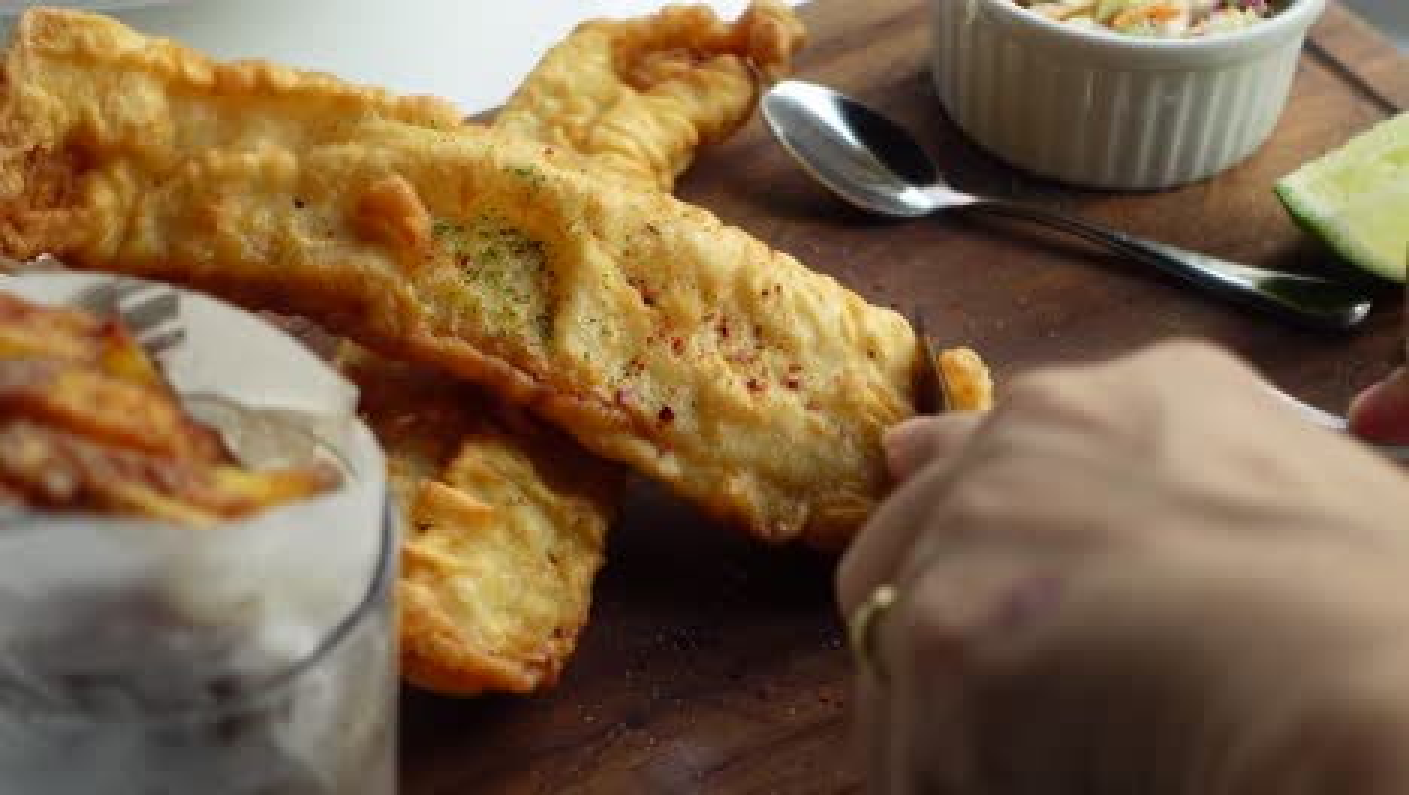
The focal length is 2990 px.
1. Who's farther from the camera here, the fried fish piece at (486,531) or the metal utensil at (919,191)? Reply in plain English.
Between the metal utensil at (919,191) and the fried fish piece at (486,531), the one that lies farther from the camera is the metal utensil.
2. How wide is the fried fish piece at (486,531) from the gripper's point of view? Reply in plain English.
The fried fish piece at (486,531) is approximately 5 cm in width.
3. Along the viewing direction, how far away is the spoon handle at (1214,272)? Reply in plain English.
The camera sees the spoon handle at (1214,272) at a depth of 69 cm.
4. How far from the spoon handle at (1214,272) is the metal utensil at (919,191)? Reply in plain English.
The direct distance between the metal utensil at (919,191) and the spoon handle at (1214,272) works out to 7 cm.
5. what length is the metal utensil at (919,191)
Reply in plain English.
The real-world length of the metal utensil at (919,191) comes to approximately 15 cm.
